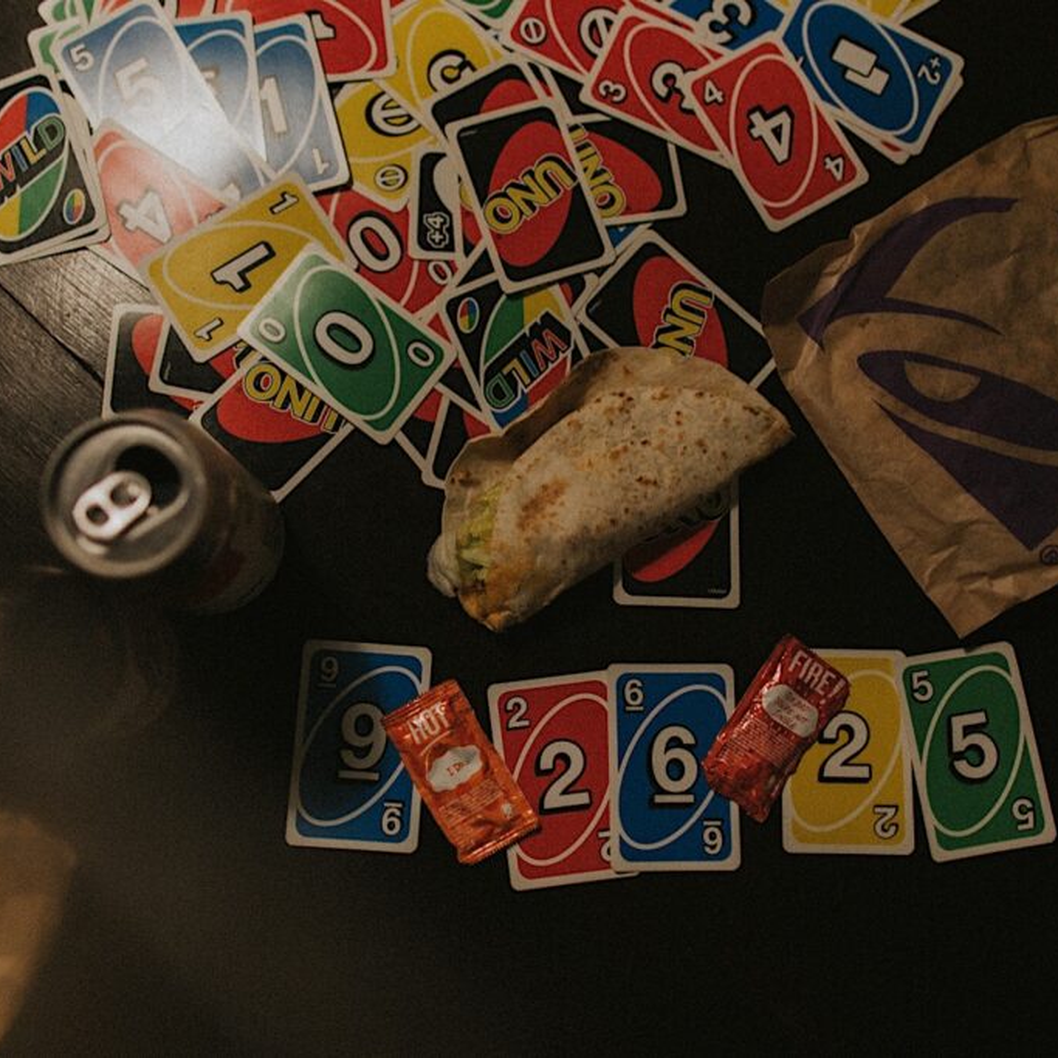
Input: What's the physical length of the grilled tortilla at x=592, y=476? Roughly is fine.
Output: about 16 cm
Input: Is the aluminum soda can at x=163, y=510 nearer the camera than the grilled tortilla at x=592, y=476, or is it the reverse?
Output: the aluminum soda can
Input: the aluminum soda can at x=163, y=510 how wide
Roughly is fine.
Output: about 6 cm
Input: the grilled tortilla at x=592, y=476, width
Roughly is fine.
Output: about 7 cm
